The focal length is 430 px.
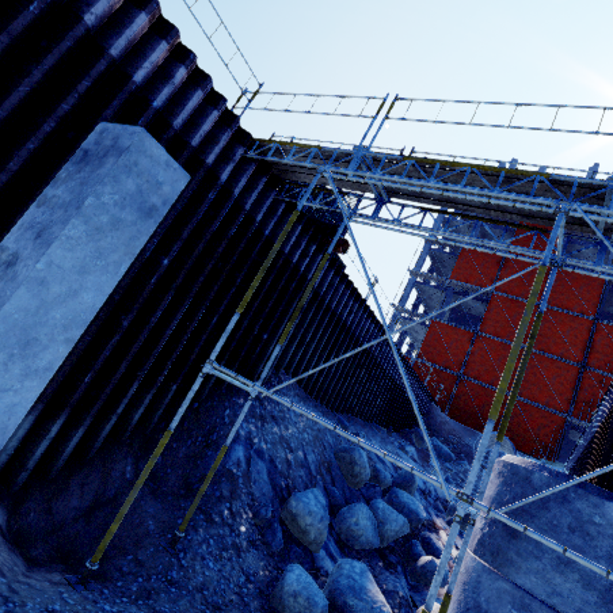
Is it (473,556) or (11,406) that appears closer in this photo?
(11,406)

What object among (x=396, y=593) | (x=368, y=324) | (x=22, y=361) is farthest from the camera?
(x=368, y=324)

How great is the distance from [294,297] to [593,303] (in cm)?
3174

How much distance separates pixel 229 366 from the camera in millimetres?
10939

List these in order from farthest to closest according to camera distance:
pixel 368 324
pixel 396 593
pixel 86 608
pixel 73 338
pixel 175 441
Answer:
pixel 368 324, pixel 396 593, pixel 175 441, pixel 86 608, pixel 73 338

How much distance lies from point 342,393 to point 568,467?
1301 centimetres

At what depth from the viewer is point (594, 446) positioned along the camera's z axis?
11487 millimetres

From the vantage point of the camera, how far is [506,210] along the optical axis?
723 centimetres

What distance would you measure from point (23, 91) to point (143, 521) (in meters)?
6.91

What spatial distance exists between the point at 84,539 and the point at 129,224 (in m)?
6.28

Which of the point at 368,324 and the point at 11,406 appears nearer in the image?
the point at 11,406

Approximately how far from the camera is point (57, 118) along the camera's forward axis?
237 inches

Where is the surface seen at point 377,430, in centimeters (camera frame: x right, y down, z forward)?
(318, 531, 1971)

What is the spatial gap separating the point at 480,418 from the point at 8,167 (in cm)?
3483

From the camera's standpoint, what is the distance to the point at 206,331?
32.2ft

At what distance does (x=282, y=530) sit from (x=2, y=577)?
5240 mm

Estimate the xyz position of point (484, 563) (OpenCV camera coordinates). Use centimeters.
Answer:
(265, 374, 679)

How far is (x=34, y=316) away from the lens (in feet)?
10.2

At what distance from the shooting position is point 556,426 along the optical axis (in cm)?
3190

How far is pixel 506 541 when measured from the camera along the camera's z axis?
6612mm

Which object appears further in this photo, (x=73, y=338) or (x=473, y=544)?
(x=473, y=544)

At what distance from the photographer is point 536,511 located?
21.2 feet

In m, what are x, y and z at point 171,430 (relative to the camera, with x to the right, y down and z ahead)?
(-1.96, 1.76, 6.69)
